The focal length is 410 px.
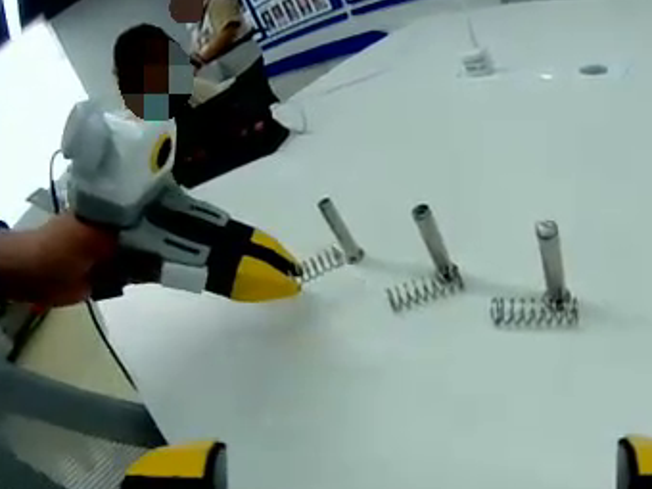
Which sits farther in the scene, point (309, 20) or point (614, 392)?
point (309, 20)

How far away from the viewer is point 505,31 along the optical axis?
67.2 centimetres

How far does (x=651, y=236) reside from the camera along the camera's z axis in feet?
0.65

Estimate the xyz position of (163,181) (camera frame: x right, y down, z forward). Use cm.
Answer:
(-12.3, -4.7, 28.4)

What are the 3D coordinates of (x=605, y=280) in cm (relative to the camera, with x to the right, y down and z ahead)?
(16.2, 2.1, 19.6)

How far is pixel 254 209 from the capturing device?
511 millimetres

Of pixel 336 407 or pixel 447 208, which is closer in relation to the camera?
pixel 336 407

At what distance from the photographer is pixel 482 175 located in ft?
1.09

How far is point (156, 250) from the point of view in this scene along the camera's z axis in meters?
0.24

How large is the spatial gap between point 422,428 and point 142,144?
9.05 inches

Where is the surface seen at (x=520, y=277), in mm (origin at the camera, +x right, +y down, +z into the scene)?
(122, 21, 233)

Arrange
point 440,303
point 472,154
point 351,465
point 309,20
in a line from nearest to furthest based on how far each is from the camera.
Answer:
1. point 351,465
2. point 440,303
3. point 472,154
4. point 309,20

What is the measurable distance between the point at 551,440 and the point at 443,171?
271mm

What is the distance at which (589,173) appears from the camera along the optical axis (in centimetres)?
26.9

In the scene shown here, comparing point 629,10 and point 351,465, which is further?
point 629,10

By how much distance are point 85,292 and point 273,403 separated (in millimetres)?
161

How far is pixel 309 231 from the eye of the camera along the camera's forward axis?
0.40 m

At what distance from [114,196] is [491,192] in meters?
0.28

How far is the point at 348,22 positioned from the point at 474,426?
3181 millimetres

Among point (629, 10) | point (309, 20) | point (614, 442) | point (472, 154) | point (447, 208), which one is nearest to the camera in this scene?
point (614, 442)

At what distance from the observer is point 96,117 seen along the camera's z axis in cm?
20.9

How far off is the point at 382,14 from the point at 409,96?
7.988ft

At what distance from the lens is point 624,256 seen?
20.0 centimetres
